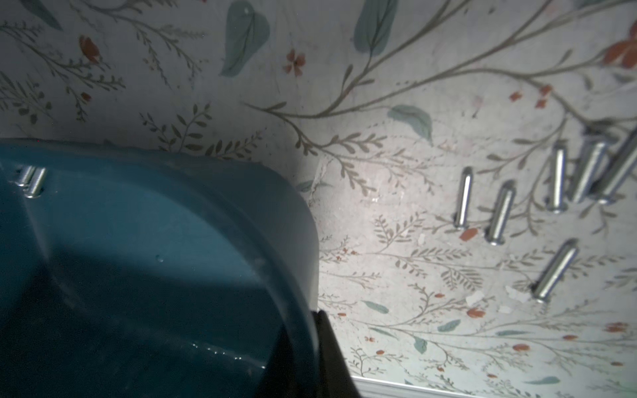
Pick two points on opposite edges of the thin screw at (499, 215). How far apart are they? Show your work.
True size ≈ 3.8 cm
Edge pixels: (493, 244), (508, 180)
Size in the image = √((508 − 493)² + (244 − 180)²) = 66 px
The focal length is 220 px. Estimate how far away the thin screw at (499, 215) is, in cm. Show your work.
Distance from the camera = focal length × true size / size in the image = 220 × 3.8 / 66 = 12.7 cm
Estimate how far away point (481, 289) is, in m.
0.159
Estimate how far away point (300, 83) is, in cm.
10.9
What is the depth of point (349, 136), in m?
0.119
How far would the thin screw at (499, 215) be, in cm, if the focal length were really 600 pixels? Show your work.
Distance from the camera = focal length × true size / size in the image = 600 × 3.8 / 66 = 34.5 cm
